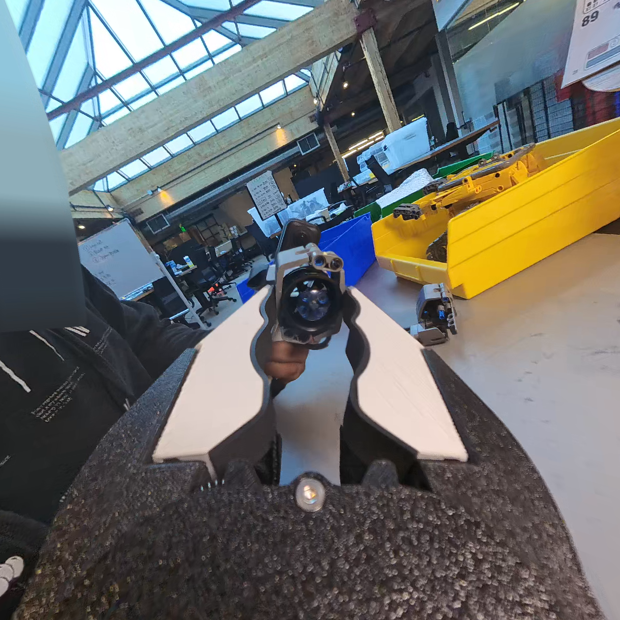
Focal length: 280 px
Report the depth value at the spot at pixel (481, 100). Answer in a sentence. The scene depth at the spot at pixel (481, 100) is 188 inches.
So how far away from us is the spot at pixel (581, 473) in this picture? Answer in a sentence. Along the camera's viewing axis, the spot at pixel (581, 473) is 6 inches out.
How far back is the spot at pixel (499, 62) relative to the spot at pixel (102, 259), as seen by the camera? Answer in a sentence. The depth offset of the spot at pixel (499, 62) relative to the spot at pixel (102, 259) is 62 inches.
